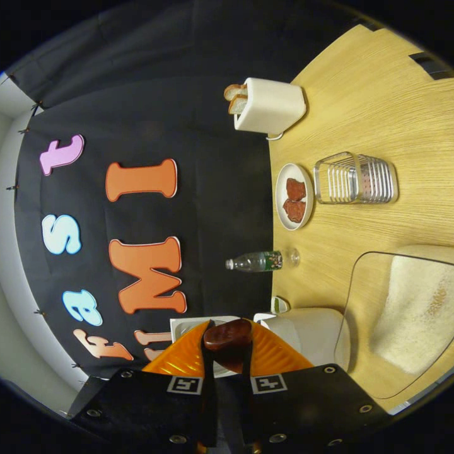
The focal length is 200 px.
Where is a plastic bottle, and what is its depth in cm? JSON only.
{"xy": [254, 261], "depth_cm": 57.0}
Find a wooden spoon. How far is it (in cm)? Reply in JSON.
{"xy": [227, 334], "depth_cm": 9.4}
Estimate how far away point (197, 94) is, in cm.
67.4
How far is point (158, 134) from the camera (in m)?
0.697
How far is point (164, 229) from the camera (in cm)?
76.6
